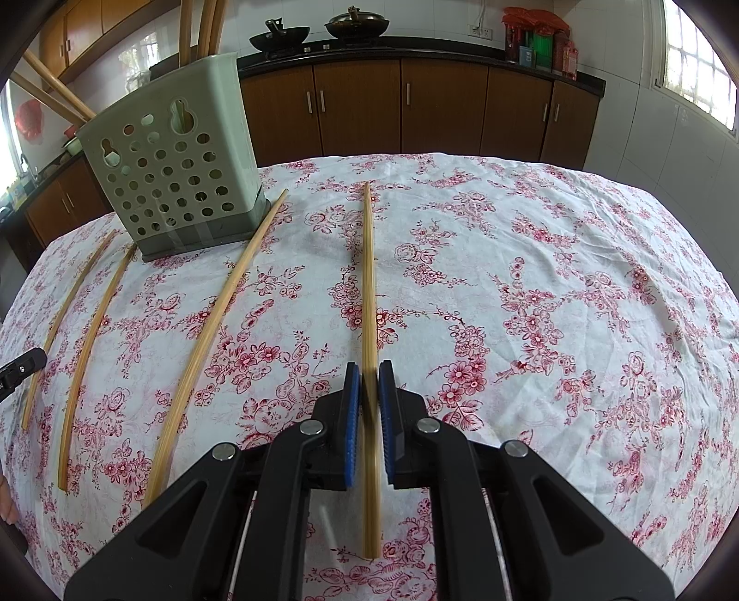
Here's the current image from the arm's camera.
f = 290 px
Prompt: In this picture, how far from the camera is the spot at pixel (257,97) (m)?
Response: ~0.940 meters

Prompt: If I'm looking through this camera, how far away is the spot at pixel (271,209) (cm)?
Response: ~21.4 centimeters

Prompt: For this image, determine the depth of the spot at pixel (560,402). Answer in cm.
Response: ~10.9 centimeters

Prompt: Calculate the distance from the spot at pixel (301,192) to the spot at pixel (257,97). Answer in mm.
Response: ~1129 millimeters

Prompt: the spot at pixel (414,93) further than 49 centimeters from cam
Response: yes

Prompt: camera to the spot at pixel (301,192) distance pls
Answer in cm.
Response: ~24.2 centimeters

